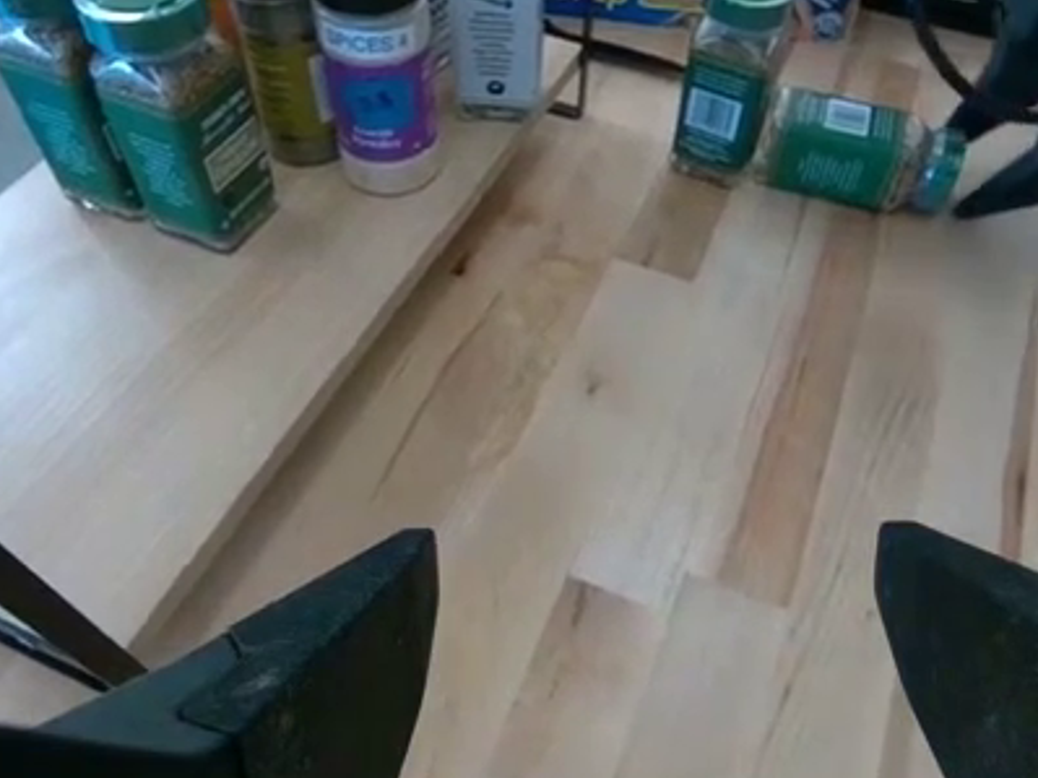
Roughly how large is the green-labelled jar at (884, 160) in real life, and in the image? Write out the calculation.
Physical span ~ 10.7 cm
Edges: (768, 132), (958, 178)
Span in the image = sqrt((958 - 768)**2 + (178 - 132)**2) = 195 px
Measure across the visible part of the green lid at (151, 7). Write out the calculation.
Physical span ~ 4.2 cm
Edges: (79, 7), (206, 7)
Span in the image = 206 - 79 = 127 px
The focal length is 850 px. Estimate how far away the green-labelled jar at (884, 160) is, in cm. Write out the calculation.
Distance from the camera = focal length * physical span / span in the image = 850 * 10.7 / 195 = 46.6 cm
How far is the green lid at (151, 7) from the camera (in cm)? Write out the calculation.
Distance from the camera = focal length * physical span / span in the image = 850 * 4.2 / 127 = 28.1 cm
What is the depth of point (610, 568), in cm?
34.2
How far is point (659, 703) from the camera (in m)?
0.311
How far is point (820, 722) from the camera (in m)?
0.310
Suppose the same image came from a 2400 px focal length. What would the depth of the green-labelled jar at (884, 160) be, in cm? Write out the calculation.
Distance from the camera = focal length * physical span / span in the image = 2400 * 10.7 / 195 = 131.7 cm
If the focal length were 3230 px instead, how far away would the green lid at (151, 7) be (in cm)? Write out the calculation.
Distance from the camera = focal length * physical span / span in the image = 3230 * 4.2 / 127 = 106.8 cm
